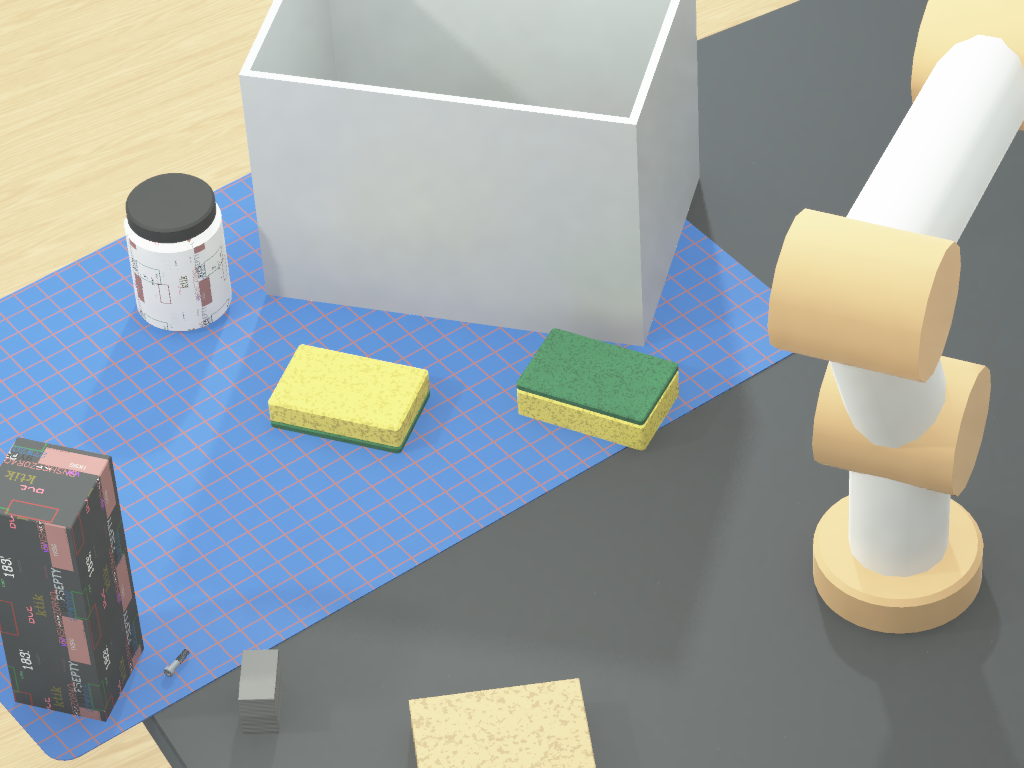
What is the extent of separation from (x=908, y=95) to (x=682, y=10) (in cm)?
30.8

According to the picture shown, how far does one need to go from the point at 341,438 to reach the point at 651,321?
26.2cm

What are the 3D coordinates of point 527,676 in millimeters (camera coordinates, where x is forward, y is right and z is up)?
(2710, 11, -204)

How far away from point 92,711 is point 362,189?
0.465m

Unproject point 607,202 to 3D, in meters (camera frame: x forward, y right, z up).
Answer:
(2.851, 0.070, 0.133)

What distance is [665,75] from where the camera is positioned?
2877 millimetres

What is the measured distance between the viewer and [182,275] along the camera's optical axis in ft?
9.624

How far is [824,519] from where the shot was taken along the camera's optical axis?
2757 mm

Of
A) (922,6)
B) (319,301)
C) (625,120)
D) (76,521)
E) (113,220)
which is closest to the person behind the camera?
(76,521)

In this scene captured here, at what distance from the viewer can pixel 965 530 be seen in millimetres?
2742

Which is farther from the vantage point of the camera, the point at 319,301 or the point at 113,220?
the point at 113,220

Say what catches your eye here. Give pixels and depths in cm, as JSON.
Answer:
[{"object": "box", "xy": [65, 580], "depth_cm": 260.1}, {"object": "sponge", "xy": [349, 398], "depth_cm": 288.0}]

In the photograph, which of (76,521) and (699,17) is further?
(699,17)

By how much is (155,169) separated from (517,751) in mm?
1678

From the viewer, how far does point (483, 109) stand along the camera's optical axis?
2818 millimetres

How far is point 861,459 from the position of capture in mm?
2630

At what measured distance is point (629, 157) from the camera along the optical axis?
9.235 feet

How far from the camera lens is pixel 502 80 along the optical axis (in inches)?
120.26
